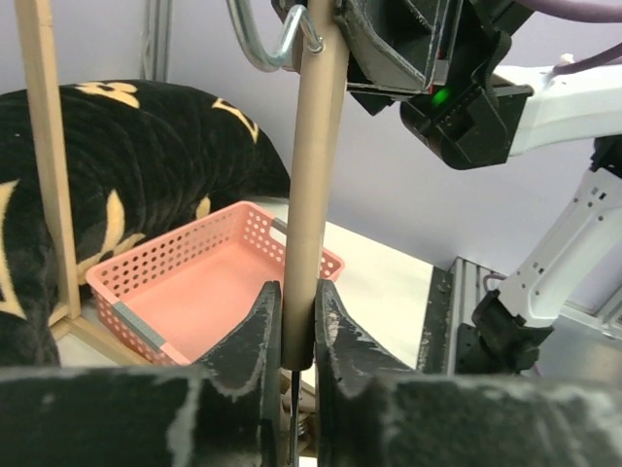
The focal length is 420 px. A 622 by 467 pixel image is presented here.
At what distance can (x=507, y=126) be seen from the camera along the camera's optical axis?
0.992 feet

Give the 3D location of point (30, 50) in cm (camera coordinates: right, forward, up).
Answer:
(-22.2, 32.5, 14.5)

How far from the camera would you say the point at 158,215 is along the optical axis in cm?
58.0

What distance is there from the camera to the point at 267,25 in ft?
2.62

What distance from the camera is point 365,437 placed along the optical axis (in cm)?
3.1

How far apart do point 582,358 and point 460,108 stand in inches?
25.27

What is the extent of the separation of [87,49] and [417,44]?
2.453 feet

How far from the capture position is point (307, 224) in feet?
0.39

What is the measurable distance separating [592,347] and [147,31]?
1.04 metres

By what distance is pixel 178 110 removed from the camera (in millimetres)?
648

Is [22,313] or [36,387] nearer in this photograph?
[36,387]

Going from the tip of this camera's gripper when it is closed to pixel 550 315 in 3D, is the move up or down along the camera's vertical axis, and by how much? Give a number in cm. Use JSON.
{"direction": "down", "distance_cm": 8.1}

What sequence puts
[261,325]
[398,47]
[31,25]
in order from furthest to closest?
1. [31,25]
2. [398,47]
3. [261,325]

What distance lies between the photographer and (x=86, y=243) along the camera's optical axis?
474mm

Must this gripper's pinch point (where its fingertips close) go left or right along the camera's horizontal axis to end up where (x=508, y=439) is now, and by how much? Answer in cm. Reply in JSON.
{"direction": "right", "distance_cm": 1.9}

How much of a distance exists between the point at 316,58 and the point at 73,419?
105 millimetres

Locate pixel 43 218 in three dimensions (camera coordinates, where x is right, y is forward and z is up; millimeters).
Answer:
(-268, 413, 15)

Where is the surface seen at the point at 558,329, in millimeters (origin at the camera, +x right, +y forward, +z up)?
(450, 765, -174)

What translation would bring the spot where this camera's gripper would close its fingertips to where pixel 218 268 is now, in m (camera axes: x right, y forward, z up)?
(-0.145, 0.521, -0.036)

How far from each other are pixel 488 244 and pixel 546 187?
15.4cm

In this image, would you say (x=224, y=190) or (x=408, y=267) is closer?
(x=224, y=190)

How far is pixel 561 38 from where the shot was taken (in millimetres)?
648

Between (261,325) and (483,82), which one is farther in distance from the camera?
(483,82)

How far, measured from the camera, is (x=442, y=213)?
845 mm

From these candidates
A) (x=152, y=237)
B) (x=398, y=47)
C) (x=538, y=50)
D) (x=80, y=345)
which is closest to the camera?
(x=398, y=47)

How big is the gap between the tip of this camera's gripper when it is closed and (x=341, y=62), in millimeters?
75

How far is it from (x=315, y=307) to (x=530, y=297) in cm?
47.5
